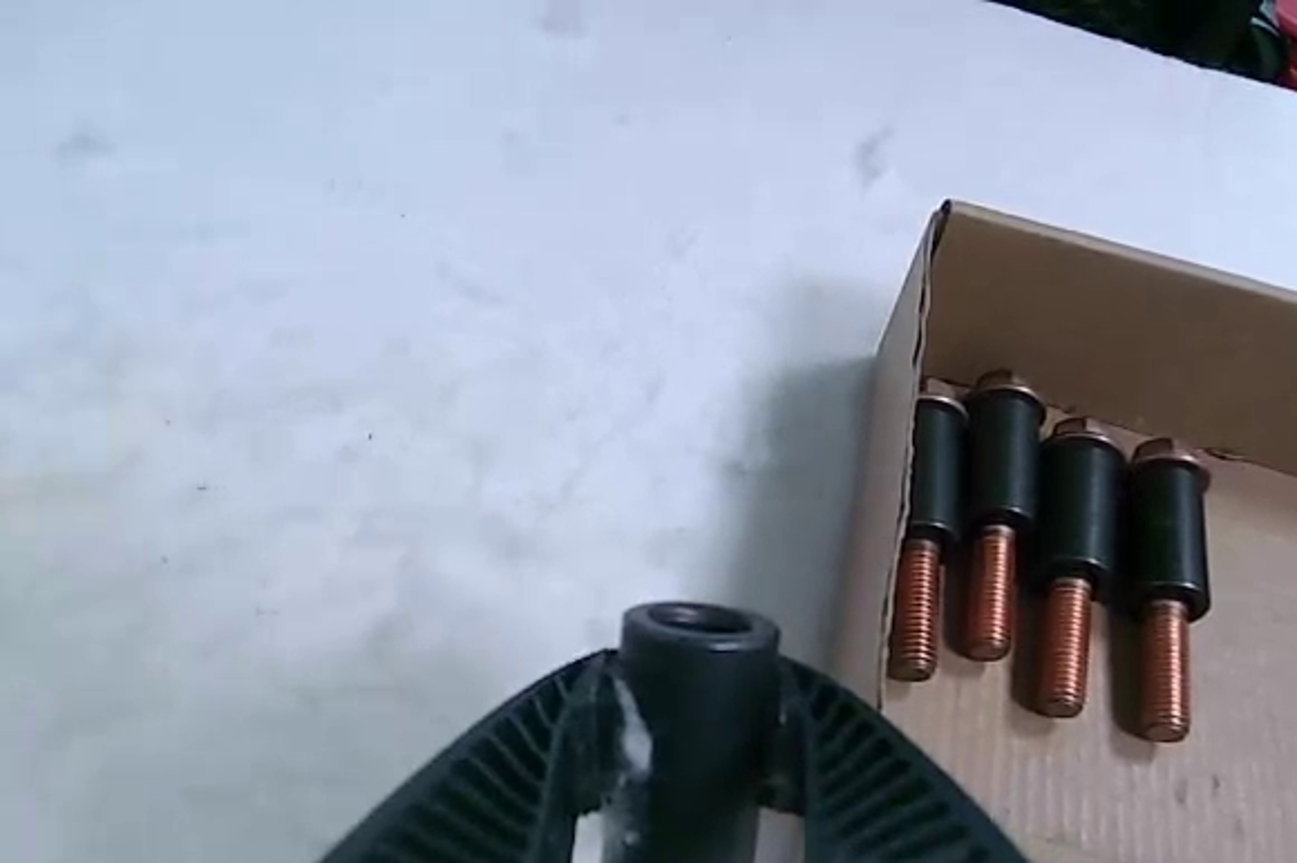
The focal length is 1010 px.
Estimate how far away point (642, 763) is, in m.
0.123
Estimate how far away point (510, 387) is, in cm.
24.2
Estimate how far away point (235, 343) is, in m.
0.237
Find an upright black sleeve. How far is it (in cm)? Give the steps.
Location: (683, 817)
Endpoints: (619, 757), (765, 781)
Size in the image = √((765 − 619)² + (781 − 757)²) = 148 px
Physical size ≈ 1.8 cm
Depth = focal length × physical size / size in the image = 1010 × 1.8 / 148 = 12.3 cm
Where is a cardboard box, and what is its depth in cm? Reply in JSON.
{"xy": [1163, 302], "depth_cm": 23.5}
